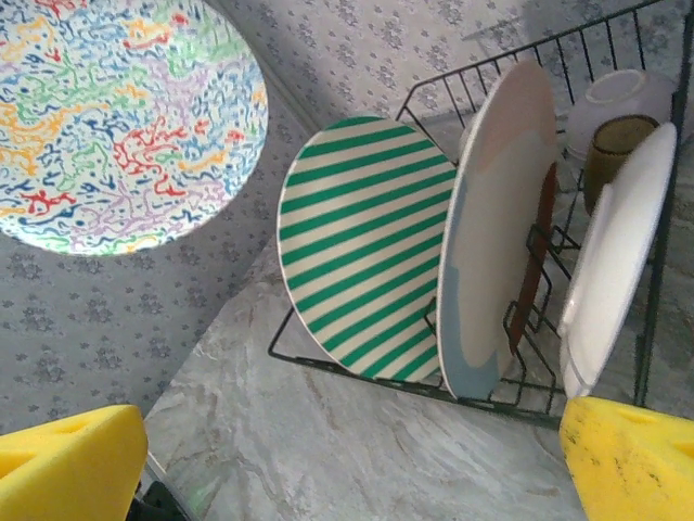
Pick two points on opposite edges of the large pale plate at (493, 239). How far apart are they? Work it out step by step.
Physical size ≈ 22.8 cm
Edge pixels: (461, 397), (528, 61)
Size in the image = √((528 − 461)² + (397 − 61)²) = 343 px
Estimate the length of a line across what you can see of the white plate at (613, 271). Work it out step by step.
Physical size ≈ 17.6 cm
Edge pixels: (566, 395), (655, 129)
Size in the image = √((655 − 566)² + (395 − 129)²) = 280 px
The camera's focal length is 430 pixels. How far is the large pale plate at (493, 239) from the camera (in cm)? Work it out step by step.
Distance = focal length × physical size / size in the image = 430 × 22.8 / 343 = 28.6 cm
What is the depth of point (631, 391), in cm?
32.8
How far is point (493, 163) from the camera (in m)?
0.272
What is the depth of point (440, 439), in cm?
39.7
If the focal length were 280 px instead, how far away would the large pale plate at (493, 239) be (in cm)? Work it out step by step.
Distance = focal length × physical size / size in the image = 280 × 22.8 / 343 = 18.6 cm
